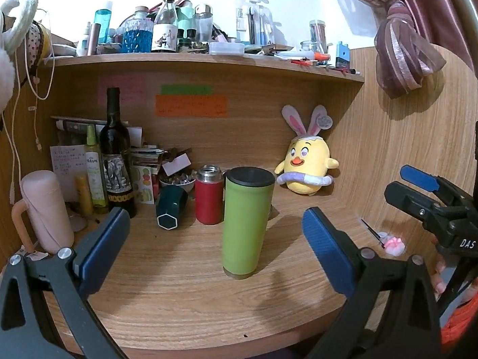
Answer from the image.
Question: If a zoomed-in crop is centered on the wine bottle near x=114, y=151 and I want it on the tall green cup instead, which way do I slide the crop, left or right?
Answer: right

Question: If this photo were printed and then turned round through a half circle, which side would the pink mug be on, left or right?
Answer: right

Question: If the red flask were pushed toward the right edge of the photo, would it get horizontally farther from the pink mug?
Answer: yes

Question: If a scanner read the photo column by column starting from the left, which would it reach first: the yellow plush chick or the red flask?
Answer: the red flask

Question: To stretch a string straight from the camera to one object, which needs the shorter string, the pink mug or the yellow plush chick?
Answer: the pink mug

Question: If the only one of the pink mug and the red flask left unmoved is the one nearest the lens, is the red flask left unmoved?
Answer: no

